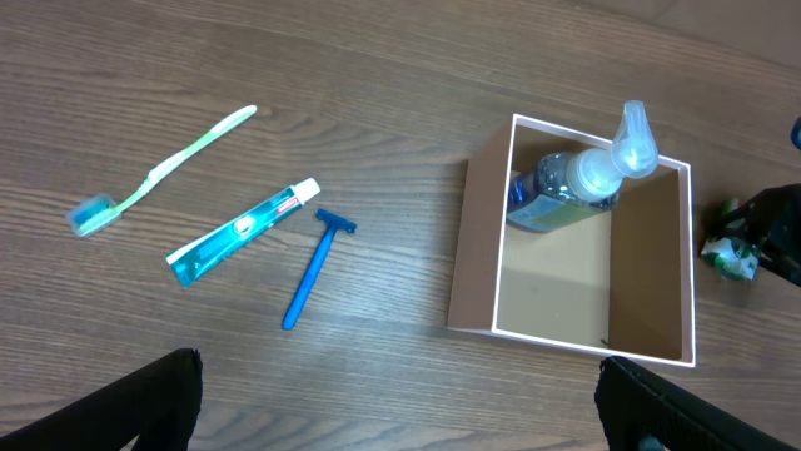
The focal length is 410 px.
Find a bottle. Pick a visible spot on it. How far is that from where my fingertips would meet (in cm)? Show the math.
Where the fingertips would meet: pixel (397, 370), depth ≈ 9.5 cm
Bottle: pixel (568, 189), depth ≈ 34.0 cm
Forward = object depth - fingertip depth = 34.0 - 9.5 = 24.5 cm
Right of the fingertips ≈ 14.1 cm
Down from the fingertips ≈ -6.5 cm
Straight-line distance = √(forward² + right² + down²) = √(24.5² + 14.1² + (-6.5)²) = 29.0 cm
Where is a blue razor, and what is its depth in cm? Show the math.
Position in the image: (338, 223)
Edge pixels: (287, 330), (338, 216)
Span in pixels = √((338 - 287)² + (330 - 216)²) = 125 px
True span ≈ 11.4 cm
Depth = focal length × true span / span in pixels = 410 × 11.4 / 125 = 37.4 cm
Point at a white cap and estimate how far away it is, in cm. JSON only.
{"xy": [307, 188], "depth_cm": 38.0}
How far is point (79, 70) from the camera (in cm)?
37.8
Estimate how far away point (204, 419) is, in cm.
33.7
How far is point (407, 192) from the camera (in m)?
0.423
